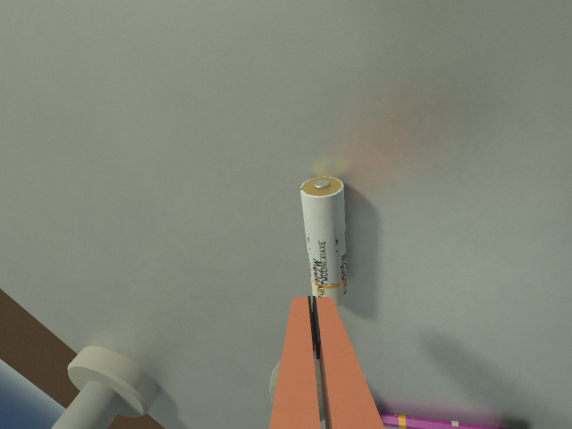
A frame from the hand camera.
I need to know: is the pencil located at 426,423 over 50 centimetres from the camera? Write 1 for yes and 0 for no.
0
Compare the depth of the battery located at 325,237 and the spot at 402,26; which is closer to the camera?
the spot at 402,26
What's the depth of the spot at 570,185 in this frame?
~12.0 centimetres
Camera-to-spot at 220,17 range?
~12.4 centimetres
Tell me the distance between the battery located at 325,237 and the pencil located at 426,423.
~16.8 centimetres
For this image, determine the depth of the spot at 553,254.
~13.6 centimetres
